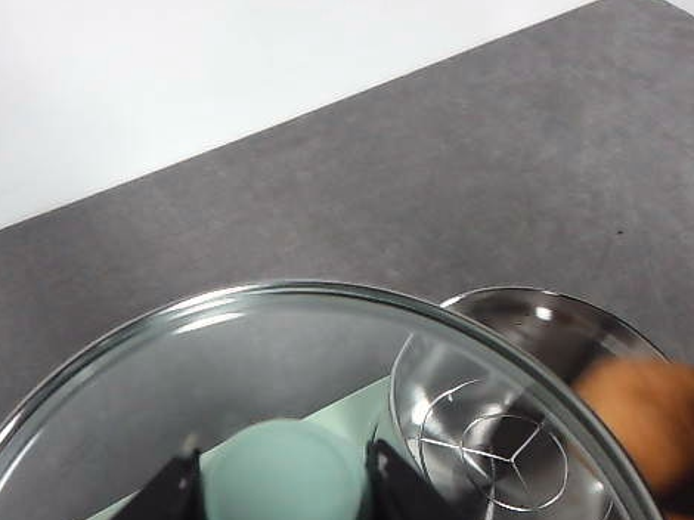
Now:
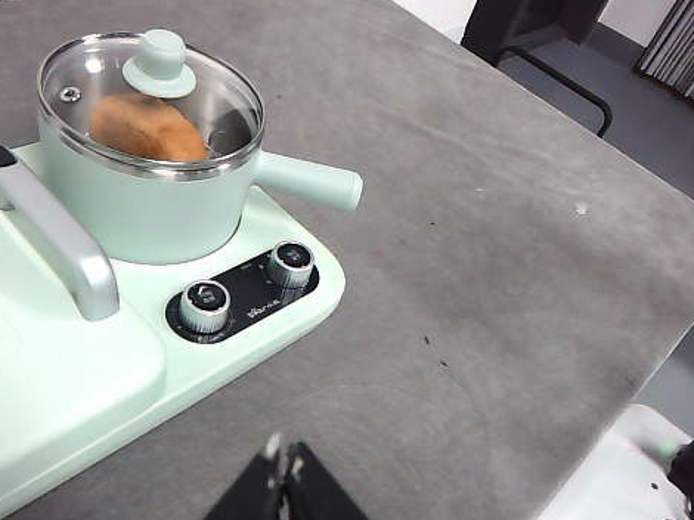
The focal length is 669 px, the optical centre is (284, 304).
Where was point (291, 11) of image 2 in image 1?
[615, 85]
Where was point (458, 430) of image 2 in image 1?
out of view
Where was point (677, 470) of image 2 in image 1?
out of view
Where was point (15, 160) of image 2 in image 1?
out of view
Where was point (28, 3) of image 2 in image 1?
[306, 127]
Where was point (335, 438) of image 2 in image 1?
out of view
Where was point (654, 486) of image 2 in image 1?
out of view
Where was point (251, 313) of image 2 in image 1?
out of view
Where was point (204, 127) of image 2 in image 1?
hidden
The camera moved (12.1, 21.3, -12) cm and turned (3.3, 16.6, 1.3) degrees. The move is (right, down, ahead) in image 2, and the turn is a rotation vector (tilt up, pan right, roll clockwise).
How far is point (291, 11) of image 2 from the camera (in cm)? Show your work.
Same point in image 1: (615, 85)
Lens distortion: small
Without the rotation = (615, 85) rotated by (-3.3, -16.6, -1.3) degrees = (391, 140)
Shift in y = 140 - 11 = 129 px
Pixels from centre = 140 - 304 = -164 px
Depth = (focal length × move down - pixels from centre × move ahead) / shift = (669 × 21.3 - (-164) × (-12)) / 129 = (14249.7 - 1968) / 129 = 12281.7 / 129 = 95.2 cm
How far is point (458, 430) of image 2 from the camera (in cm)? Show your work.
Same point in image 1: out of view, so can't triangulate
Estimated depth ≈ 52.4 cm
